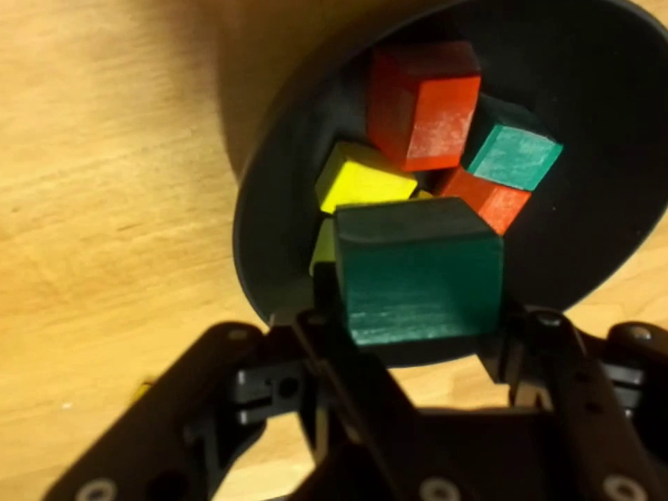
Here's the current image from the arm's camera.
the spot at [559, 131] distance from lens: 24cm
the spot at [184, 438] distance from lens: 9cm
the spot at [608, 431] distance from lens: 8cm
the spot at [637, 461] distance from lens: 7cm
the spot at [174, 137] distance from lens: 22cm
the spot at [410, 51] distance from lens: 20cm
